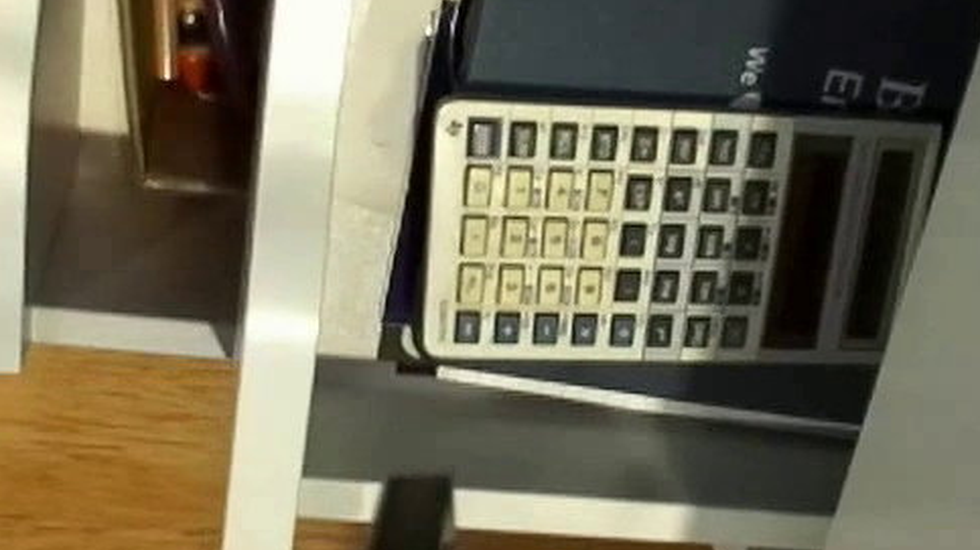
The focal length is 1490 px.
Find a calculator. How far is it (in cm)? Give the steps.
Location: (652, 232)
Edges: (674, 362), (685, 108)
Apparent size = √((685 − 674)² + (362 − 108)²) = 254 px
Physical size ≈ 7.0 cm
Distance from the camera = focal length × physical size ÷ apparent size = 1490 × 7.0 ÷ 254 = 41.1 cm
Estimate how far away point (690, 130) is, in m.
0.380
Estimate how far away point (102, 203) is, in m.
0.516
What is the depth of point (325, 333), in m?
0.428
